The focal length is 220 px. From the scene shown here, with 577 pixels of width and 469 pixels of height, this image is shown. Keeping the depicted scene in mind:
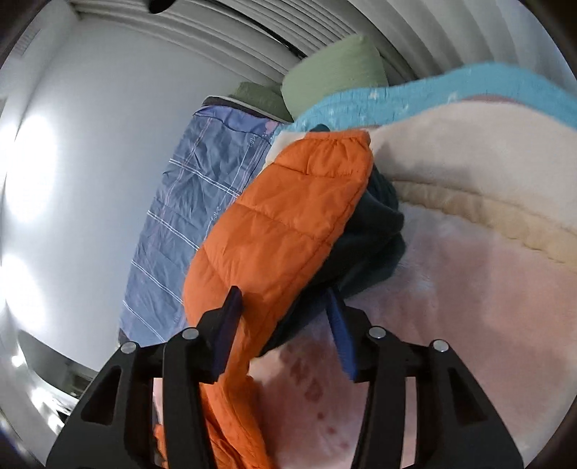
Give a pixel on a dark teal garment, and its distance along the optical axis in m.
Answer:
(375, 238), 0.157 m

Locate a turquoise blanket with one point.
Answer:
(469,90)

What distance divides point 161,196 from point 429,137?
3.760 feet

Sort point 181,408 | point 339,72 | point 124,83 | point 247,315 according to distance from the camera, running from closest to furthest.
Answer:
point 181,408
point 247,315
point 339,72
point 124,83

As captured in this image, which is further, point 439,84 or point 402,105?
point 402,105

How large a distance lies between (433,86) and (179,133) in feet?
3.965

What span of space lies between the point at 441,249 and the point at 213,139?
1.033 metres

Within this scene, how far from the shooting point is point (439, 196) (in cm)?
17.6

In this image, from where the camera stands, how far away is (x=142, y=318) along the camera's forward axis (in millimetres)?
1076

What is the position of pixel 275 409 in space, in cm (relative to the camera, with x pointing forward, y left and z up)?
(22.8, 1.4, -23.1)

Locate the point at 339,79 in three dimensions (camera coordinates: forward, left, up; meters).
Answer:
(0.521, -0.157, 0.452)

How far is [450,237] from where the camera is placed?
0.155 m

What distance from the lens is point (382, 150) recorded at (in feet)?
0.927

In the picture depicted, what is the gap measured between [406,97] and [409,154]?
0.745 ft

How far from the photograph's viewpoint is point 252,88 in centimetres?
97.4

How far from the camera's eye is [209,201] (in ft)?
3.201

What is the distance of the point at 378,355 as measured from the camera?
0.062m

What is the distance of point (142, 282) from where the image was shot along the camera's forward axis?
106.0 centimetres

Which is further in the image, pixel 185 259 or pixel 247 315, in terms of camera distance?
pixel 185 259
